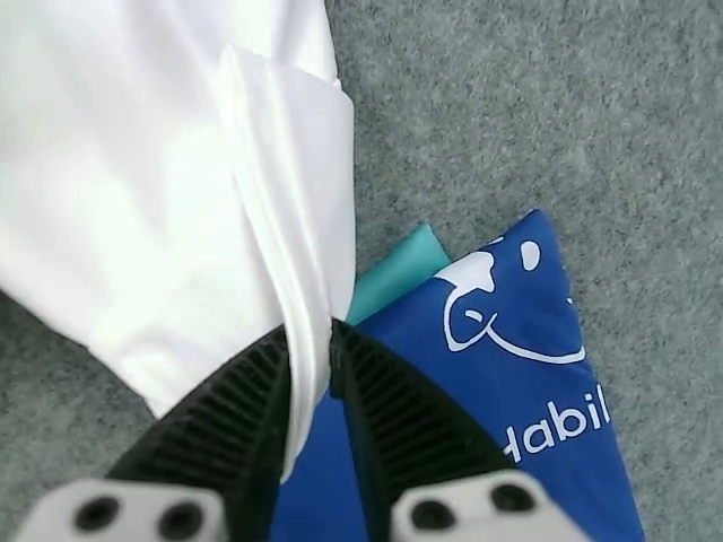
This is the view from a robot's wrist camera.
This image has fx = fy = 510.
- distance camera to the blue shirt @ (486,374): 8.0 inches
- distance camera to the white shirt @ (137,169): 6.1 inches
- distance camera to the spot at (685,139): 9.2 inches
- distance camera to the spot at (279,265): 5.4 inches
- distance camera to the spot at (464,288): 7.5 inches
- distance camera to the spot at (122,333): 6.1 inches
